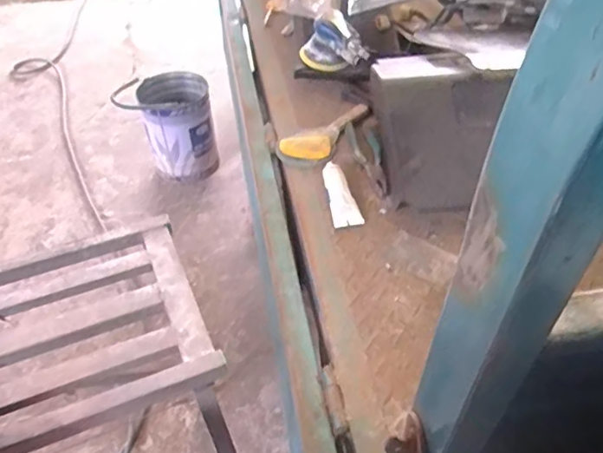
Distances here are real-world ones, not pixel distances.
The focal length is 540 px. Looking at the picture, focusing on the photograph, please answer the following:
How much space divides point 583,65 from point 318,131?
0.987 meters

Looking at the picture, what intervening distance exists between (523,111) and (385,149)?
832mm

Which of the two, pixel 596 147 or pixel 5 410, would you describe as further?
pixel 5 410

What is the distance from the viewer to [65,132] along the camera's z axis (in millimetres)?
2538

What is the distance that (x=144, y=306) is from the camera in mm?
877

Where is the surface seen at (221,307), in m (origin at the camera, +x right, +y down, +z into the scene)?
(-0.259, 0.261, 1.755)

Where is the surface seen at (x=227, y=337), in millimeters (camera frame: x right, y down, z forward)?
(-230, 343, 1687)

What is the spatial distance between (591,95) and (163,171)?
2.112 metres

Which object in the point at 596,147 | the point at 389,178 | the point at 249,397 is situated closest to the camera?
the point at 596,147

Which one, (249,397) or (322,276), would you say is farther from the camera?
(249,397)

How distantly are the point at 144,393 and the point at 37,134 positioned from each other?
2.165 meters

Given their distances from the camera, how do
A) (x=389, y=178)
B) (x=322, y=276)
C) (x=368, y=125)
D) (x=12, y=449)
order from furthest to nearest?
(x=368, y=125) → (x=389, y=178) → (x=322, y=276) → (x=12, y=449)

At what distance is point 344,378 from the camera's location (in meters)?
0.740

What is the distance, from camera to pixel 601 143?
173 millimetres

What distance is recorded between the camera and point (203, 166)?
220.8cm

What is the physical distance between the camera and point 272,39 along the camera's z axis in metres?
1.451

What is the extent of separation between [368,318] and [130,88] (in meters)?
1.658

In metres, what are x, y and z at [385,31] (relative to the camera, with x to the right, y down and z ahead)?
(0.208, -0.484, 1.353)

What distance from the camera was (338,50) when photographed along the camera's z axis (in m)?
1.217

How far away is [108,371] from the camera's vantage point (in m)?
0.793

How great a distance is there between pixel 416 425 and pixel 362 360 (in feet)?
1.242

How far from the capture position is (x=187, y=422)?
1460 mm

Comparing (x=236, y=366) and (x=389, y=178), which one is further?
(x=236, y=366)
